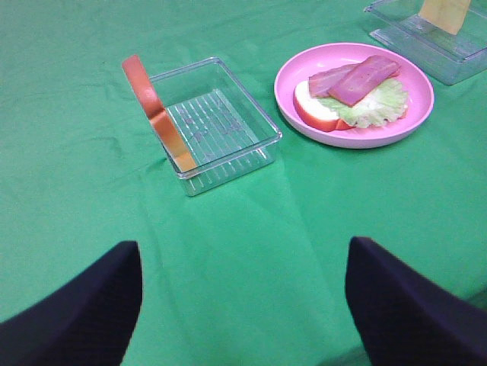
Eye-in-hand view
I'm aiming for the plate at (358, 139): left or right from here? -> Going by the photo, right.
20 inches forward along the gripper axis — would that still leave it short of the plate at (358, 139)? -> No.
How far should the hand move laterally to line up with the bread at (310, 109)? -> It's 3.8 inches to the right.
